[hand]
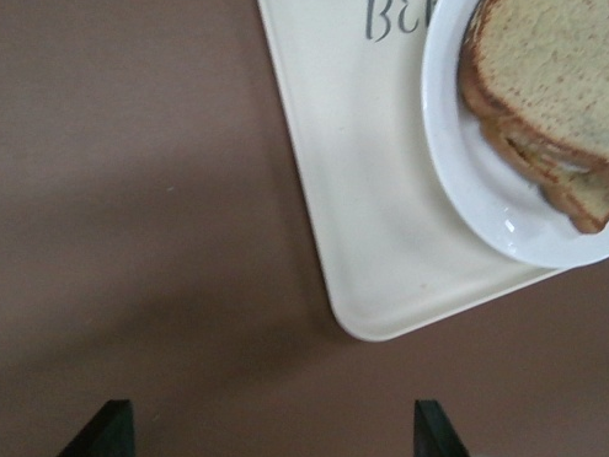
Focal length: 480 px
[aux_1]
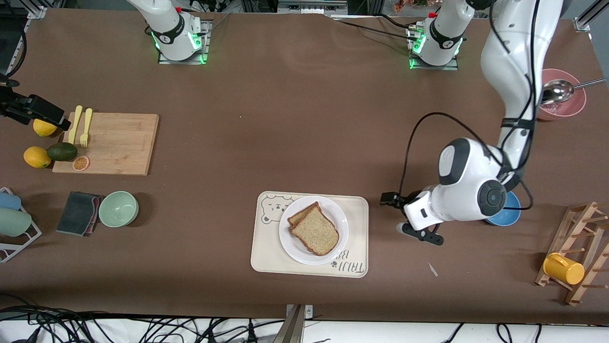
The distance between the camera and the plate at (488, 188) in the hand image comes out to 306 mm.
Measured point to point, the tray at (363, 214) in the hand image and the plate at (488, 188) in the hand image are 84 mm apart.
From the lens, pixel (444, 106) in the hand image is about 271 mm away.
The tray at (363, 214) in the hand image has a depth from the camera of 295 mm.
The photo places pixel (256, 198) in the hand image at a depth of 275 mm.
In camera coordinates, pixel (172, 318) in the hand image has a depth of 271 mm.
